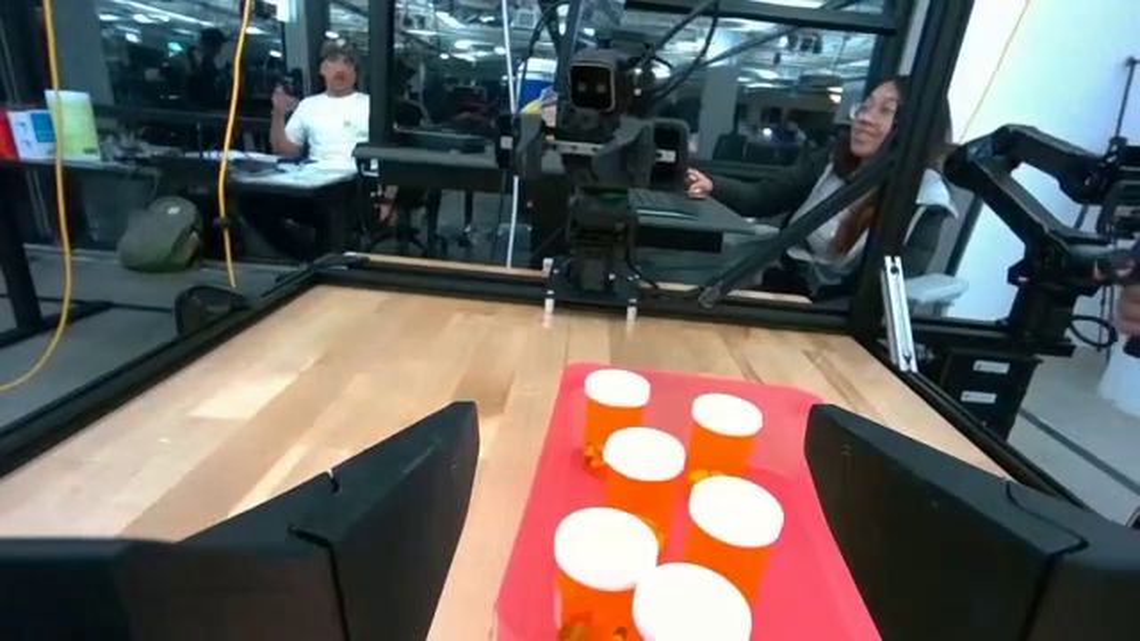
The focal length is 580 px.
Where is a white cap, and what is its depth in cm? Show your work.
Pixel: (690, 606)
Opposite edges: (633, 601), (747, 601)
Apparent size = 747 - 633 = 114 px
Real size ≈ 4.5 cm
Distance = focal length · real size / apparent size = 580 · 4.5 / 114 = 22.9 cm
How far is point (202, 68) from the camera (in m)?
2.962
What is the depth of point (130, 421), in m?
0.424
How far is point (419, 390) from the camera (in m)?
0.513
